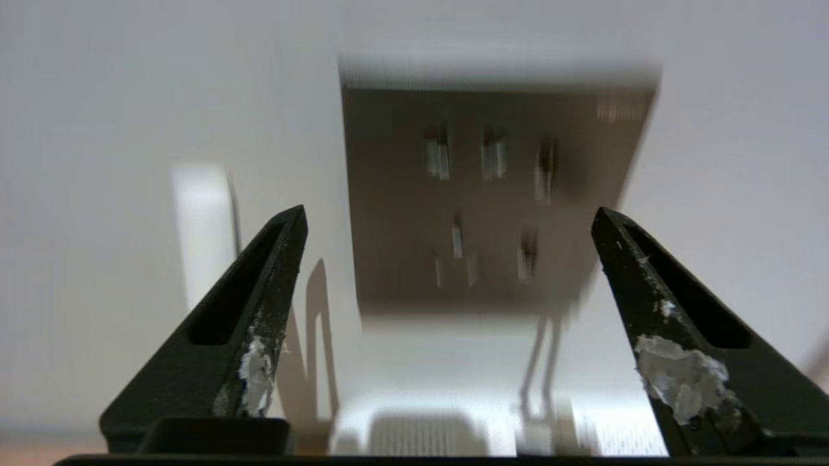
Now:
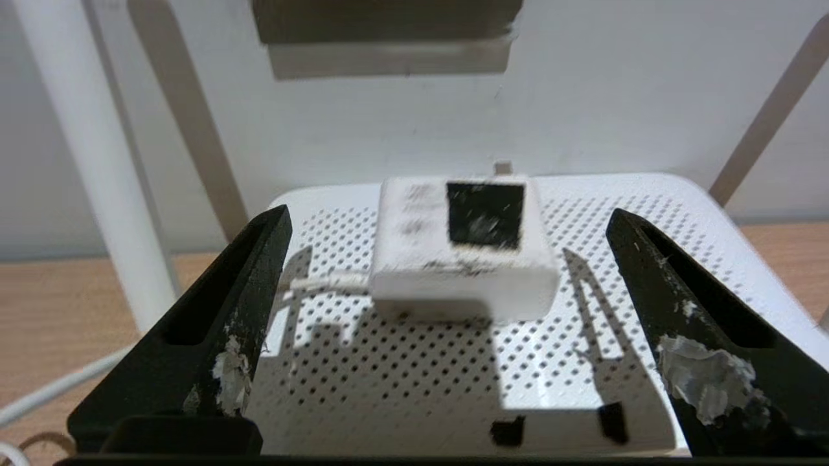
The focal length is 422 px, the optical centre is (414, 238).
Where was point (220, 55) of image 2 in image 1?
[330, 301]
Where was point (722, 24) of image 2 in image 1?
[784, 297]
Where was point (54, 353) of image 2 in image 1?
out of view
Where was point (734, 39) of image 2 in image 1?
[796, 308]
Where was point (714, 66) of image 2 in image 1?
[778, 326]
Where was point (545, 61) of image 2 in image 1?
[616, 312]
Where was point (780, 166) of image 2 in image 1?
out of view
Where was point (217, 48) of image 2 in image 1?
[329, 297]
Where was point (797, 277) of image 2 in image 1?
out of view
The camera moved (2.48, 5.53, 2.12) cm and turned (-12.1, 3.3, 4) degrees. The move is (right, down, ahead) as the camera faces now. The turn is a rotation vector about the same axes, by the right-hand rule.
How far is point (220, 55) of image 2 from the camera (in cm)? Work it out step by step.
Match in image 1: (330, 301)
Lens distortion: small
Corrected for the turn = (330, 301) rotated by (12.1, -3.3, -4) degrees = (307, 218)
Disparity in y = 218 - 55 = 163 px
Pixels from centre = 218 - 238 = -20 px
Depth = (focal length * move down - pixels from centre * move ahead) / disparity = (422 * 5.53 - (-20) * 2.12) / 163 = (2333.66 - (-42.4)) / 163 = 2376.06 / 163 = 14.6 cm
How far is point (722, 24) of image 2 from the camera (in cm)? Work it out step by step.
Match in image 1: (784, 297)
Lens distortion: small
Corrected for the turn = (784, 297) rotated by (12.1, -3.3, -4) degrees = (743, 183)
Disparity in y = 183 - 24 = 159 px
Pixels from centre = 183 - 238 = -55 px
Depth = (focal length * move down - pixels from centre * move ahead) / disparity = (422 * 5.53 - (-55) * 2.12) / 159 = (2333.66 - (-116.6)) / 159 = 2450.26 / 159 = 15.4 cm
